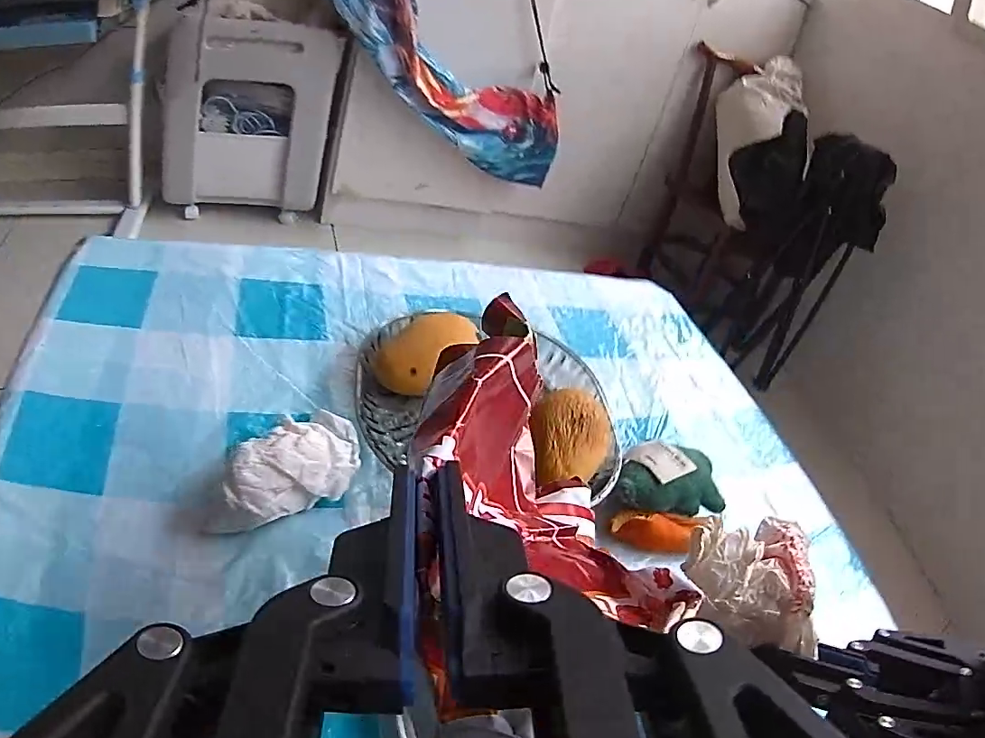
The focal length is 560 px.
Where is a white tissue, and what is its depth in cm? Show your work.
Location: (303, 464)
Edge pixels: (264, 436), (293, 513)
Size in the image = sqrt((293 - 264)^2 + (513 - 436)^2) = 82 px
Physical size: about 3.4 cm
Depth = focal length * physical size / size in the image = 560 * 3.4 / 82 = 23.2 cm
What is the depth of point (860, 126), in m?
1.021
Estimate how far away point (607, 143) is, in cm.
127.9
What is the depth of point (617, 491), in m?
0.262
